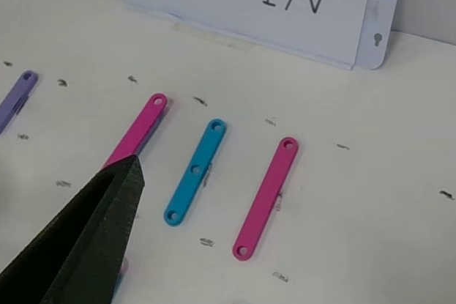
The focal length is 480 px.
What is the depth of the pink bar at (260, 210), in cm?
47.3
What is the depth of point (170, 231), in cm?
45.0
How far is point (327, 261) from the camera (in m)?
0.419
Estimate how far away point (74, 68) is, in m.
0.551
